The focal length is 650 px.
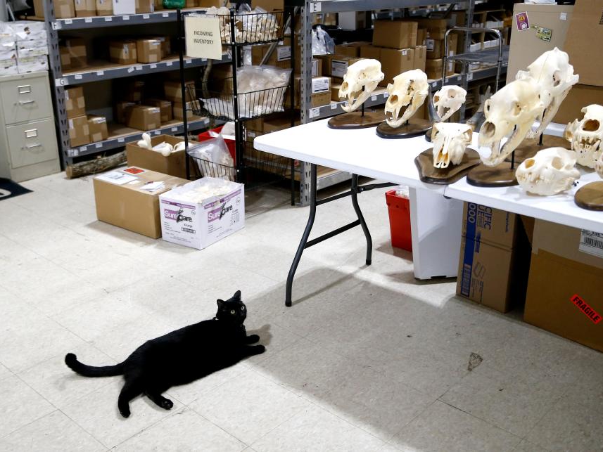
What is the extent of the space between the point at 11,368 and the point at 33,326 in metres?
0.33

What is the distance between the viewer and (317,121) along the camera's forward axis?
122 inches

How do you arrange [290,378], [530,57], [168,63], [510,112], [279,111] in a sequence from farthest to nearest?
[168,63]
[279,111]
[530,57]
[290,378]
[510,112]

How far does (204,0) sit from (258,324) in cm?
367

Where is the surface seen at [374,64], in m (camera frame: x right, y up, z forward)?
(0.33, 0.73, 2.90)

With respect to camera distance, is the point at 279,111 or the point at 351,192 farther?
the point at 279,111

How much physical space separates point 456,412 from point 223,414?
842mm

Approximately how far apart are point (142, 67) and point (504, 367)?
3850 mm

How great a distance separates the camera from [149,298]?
3.14 meters

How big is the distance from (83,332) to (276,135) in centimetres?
122

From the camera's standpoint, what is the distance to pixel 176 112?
5.69 m

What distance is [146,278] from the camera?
132 inches

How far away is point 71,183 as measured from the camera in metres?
4.77

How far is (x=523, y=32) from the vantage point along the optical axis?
318 cm

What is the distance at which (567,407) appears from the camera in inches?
92.6

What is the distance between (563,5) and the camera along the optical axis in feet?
9.83

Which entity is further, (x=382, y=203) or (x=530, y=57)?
(x=382, y=203)

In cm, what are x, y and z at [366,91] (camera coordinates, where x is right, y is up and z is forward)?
(29, 61, 293)

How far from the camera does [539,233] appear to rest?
2706 mm

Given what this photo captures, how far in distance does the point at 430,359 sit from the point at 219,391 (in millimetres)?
870

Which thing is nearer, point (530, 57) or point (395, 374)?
point (395, 374)

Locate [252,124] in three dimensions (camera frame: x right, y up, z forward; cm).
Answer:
(-34, 71, 447)

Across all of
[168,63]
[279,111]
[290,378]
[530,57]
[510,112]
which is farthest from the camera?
[168,63]
